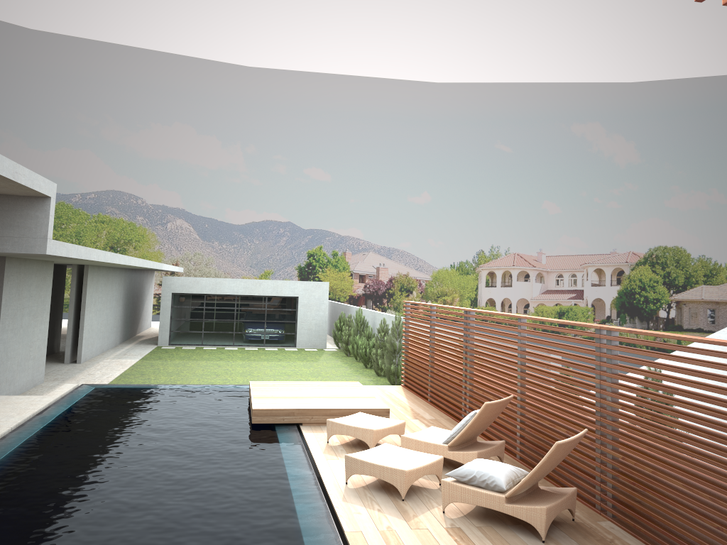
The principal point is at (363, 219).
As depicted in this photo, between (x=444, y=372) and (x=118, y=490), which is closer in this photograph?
(x=118, y=490)

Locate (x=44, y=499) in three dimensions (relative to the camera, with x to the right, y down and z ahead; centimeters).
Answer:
(-291, 256, 573)

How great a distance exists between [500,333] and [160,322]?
19.8 m

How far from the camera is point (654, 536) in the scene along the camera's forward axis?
5077 mm

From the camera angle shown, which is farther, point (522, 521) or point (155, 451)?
point (155, 451)

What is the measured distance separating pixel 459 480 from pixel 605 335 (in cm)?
193

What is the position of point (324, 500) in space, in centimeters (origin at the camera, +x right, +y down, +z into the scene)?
(-37, 267, 596)

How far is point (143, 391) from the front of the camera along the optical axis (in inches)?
445

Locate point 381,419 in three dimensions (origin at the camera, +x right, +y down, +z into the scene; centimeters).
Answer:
(24, 265, 832)

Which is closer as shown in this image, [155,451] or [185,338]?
[155,451]

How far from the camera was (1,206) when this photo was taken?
9934 millimetres

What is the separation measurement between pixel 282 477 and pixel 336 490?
0.69m

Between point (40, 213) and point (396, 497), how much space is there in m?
7.31

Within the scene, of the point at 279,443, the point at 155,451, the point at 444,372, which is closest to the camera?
the point at 155,451

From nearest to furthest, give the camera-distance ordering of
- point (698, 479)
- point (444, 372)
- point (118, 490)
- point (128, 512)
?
point (698, 479) → point (128, 512) → point (118, 490) → point (444, 372)

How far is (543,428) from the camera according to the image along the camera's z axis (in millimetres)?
6964

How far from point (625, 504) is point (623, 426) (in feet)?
2.27

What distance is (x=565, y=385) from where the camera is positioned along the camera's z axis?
6.70 metres

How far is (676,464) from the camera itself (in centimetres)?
502

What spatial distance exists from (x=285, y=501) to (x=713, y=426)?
373cm

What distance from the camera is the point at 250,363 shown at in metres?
20.5

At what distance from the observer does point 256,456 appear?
291 inches

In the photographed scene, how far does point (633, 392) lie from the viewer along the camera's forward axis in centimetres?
543
